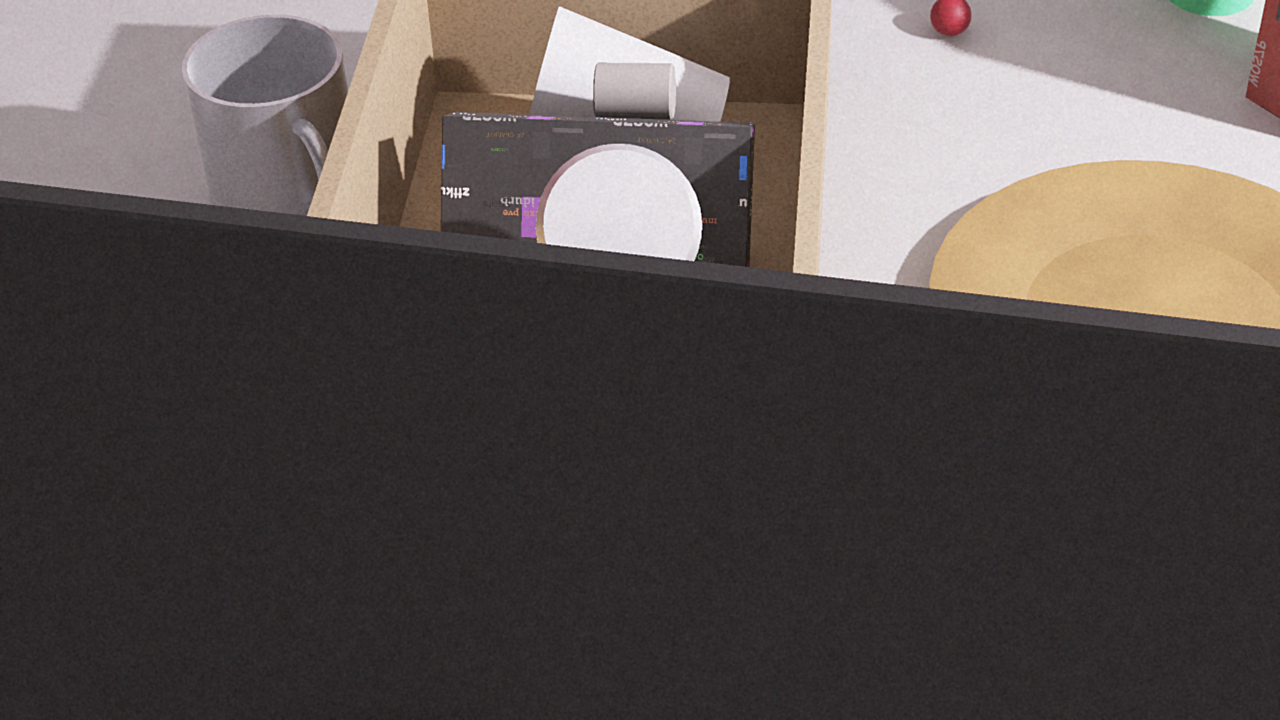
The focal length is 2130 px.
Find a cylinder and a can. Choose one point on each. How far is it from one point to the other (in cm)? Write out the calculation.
Cylinder: at (634, 90), depth ≈ 119.0 cm
Can: at (621, 204), depth ≈ 109.2 cm
Offset across the image ≈ 7.1 cm
Depth offset = 119.0 - 109.2 = 9.8 cm
Straight-line distance = sqrt(offset across the image^2 + depth offset^2) = sqrt(7.1^2 + 9.8^2) = 12.1 cm
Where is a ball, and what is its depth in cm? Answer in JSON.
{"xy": [950, 17], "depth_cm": 137.9}
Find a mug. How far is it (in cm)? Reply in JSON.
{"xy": [269, 135], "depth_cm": 120.6}
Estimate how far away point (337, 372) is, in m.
0.528
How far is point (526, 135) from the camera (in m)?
1.170
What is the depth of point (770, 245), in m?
1.243
